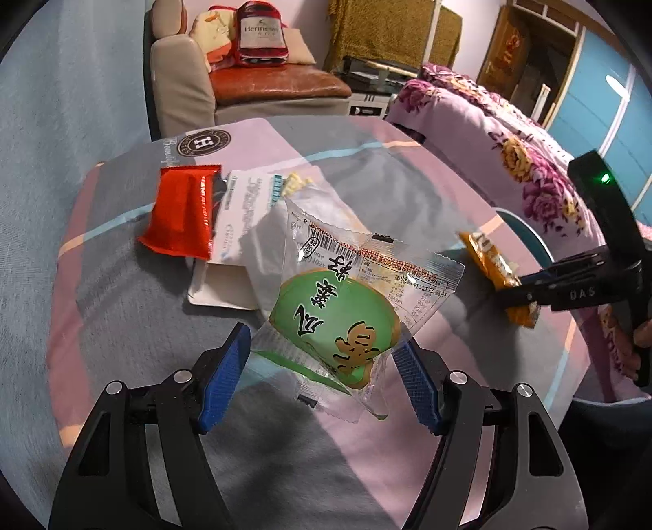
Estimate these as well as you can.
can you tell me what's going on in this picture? a black gripper with blue pads is reaching toward a clear and green snack packet on a cloth-covered table, with other packets nearby and a bed and armchair behind.
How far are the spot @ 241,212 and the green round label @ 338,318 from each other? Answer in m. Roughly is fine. 0.15 m
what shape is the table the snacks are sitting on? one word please round
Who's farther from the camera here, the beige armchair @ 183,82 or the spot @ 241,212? the beige armchair
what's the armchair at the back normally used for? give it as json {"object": "armchair", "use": "sitting on"}
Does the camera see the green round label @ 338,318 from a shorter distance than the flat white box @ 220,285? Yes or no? yes
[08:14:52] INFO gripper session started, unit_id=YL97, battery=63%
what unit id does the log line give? the unit id is YL97
